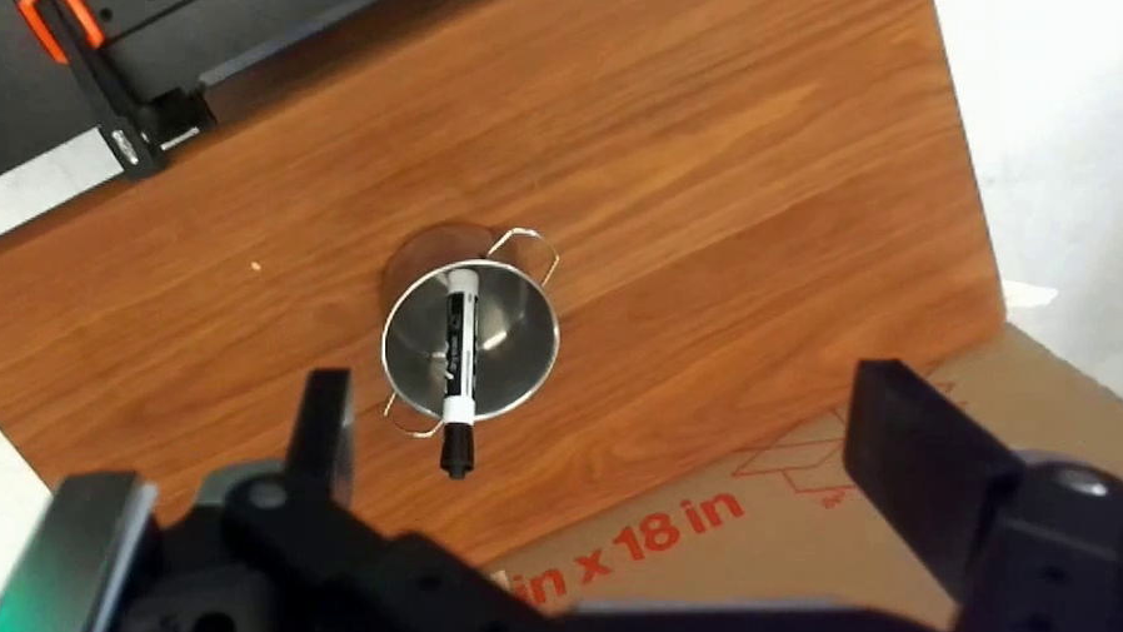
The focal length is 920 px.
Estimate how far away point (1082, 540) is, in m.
0.10
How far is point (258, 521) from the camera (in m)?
0.11
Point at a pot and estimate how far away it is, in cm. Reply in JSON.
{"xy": [528, 347], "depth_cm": 52.3}
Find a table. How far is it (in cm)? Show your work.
Position in the image: (745, 115)
Opposite edges: (25, 461), (944, 54)
Size in pixels = sqrt((944 - 25)^2 + (461 - 54)^2) = 1005 px
Actual size: about 59.8 cm
Depth = focal length * actual size / size in pixels = 920 * 59.8 / 1005 = 54.7 cm
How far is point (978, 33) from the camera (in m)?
1.42
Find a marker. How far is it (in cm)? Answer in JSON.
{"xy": [458, 371], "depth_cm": 50.2}
